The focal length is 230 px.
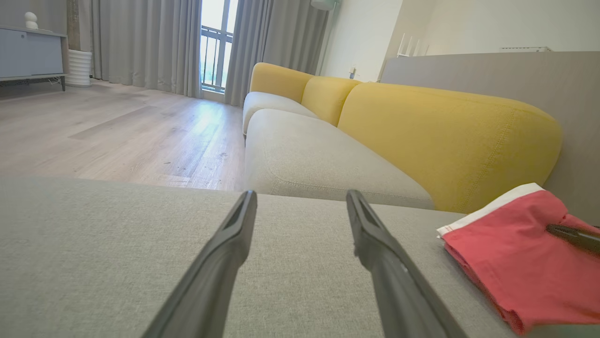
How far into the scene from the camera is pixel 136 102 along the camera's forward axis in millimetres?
2294

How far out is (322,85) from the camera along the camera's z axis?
6.767 ft

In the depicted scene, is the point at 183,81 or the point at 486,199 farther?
the point at 183,81

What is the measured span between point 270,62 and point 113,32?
2.00 meters

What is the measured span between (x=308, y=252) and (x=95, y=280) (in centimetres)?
19.8

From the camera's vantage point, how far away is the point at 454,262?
0.31m

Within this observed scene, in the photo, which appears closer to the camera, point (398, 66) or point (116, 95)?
point (398, 66)

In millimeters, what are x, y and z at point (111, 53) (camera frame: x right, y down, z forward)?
(-2422, -1611, 2829)

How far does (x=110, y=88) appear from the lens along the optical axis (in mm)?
2630

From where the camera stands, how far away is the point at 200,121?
7.040 ft

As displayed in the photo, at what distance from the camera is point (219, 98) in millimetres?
3444

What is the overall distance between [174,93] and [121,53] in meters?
0.76

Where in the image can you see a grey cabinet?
(30, 54)

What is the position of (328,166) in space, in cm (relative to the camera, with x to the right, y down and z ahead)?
(8.2, -3.5, 66.1)

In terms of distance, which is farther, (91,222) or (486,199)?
(486,199)

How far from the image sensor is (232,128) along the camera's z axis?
2205 mm

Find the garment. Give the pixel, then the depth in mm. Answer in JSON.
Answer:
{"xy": [515, 258], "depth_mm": 252}

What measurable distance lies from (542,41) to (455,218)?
1196mm

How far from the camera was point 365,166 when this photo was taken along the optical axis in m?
0.73
